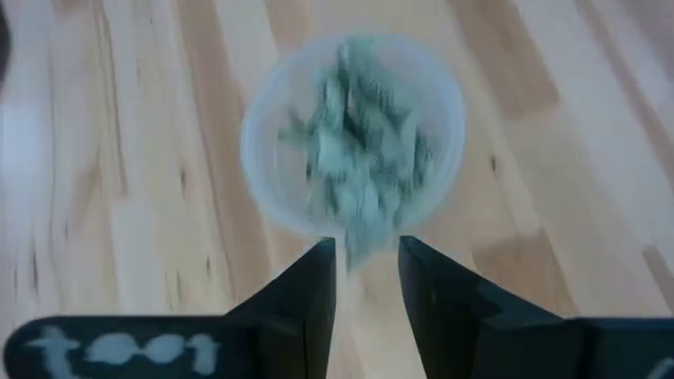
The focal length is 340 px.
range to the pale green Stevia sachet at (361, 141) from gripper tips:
3.0 in
